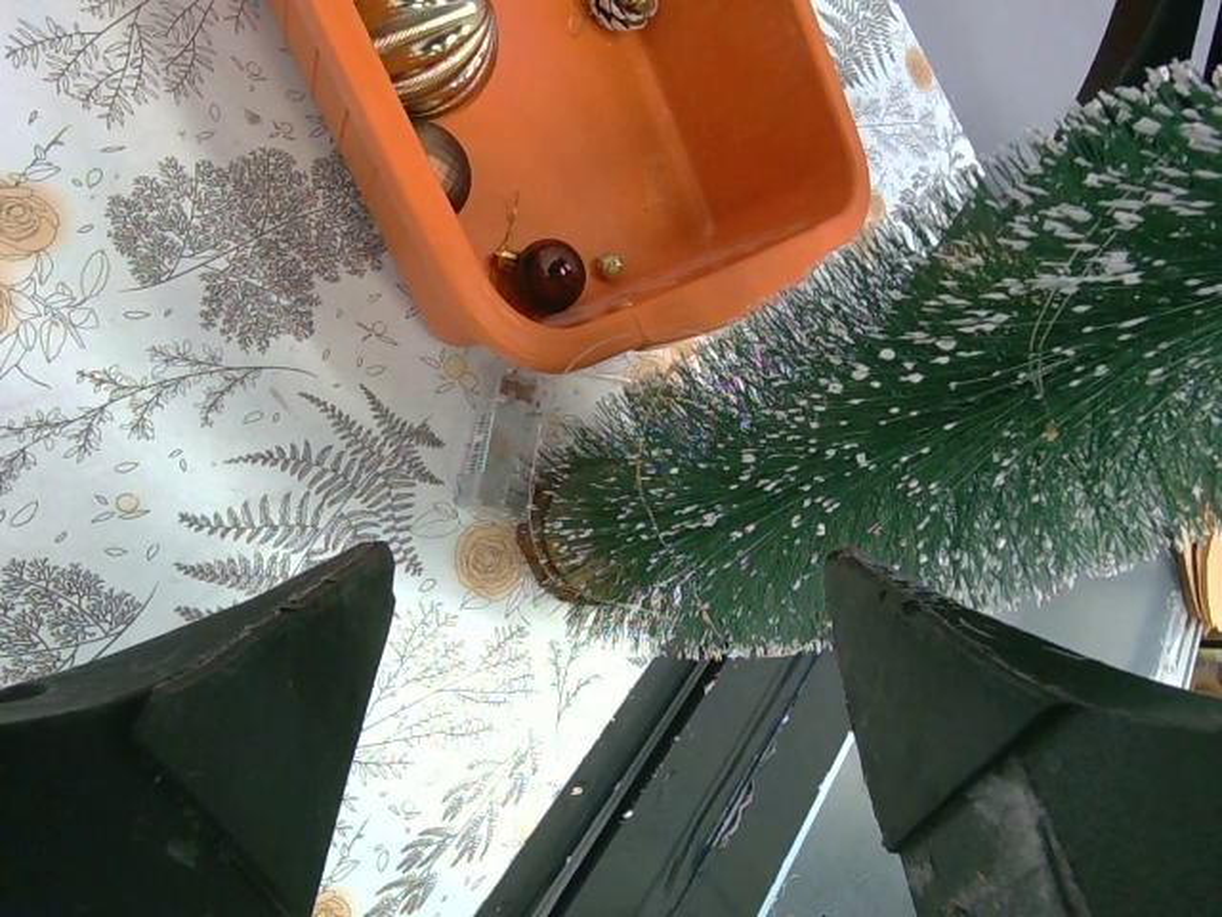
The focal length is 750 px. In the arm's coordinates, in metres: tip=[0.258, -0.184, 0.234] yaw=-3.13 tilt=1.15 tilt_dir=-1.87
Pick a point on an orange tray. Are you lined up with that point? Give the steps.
Orange tray: pixel (690, 144)
Where the gripper would land, going straight down: (324, 585)
Offset right in the picture ≈ 0.194 m
Offset up in the picture ≈ 0.283 m
Picture right, in the arm's axes = (cos(yaw), sin(yaw)) = (cos(-3.13), sin(-3.13)) = (-1.000, -0.012)
Picture up, in the arm's axes = (-sin(yaw), cos(yaw)) = (0.012, -1.000)
Move = offset right × picture right + offset up × picture up = 0.194 × (-1.000, -0.012) + 0.283 × (0.012, -1.000) = (-0.191, -0.285) m
Target = tip + move = (0.258, -0.184) + (-0.191, -0.285) = (0.067, -0.469) m
Length of the move = √((-0.191)² + (-0.285)²) = 0.343 m
Lined up (within 0.02 m)? 0.343 ≥ 0.02, so no
